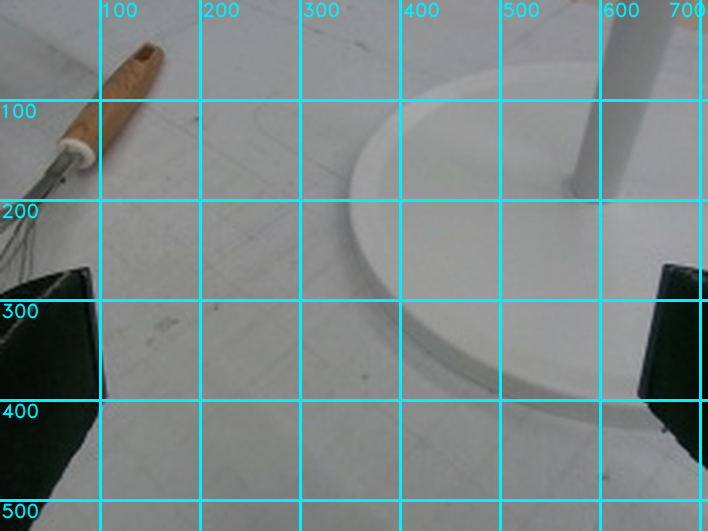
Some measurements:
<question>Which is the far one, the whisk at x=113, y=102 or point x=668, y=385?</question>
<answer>the whisk at x=113, y=102</answer>
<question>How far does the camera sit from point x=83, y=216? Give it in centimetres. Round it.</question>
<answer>28 cm</answer>
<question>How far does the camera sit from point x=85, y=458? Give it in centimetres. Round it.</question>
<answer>19 cm</answer>
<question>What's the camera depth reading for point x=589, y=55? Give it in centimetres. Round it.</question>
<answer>35 cm</answer>
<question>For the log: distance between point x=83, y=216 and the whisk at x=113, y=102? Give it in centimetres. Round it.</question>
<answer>8 cm</answer>
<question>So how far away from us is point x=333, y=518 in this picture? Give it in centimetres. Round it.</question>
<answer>18 cm</answer>
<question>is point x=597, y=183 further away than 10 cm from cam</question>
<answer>yep</answer>
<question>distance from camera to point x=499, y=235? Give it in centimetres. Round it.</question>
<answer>24 cm</answer>
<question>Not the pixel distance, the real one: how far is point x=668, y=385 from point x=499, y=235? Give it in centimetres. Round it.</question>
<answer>15 cm</answer>
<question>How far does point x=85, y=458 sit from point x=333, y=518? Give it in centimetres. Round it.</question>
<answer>9 cm</answer>
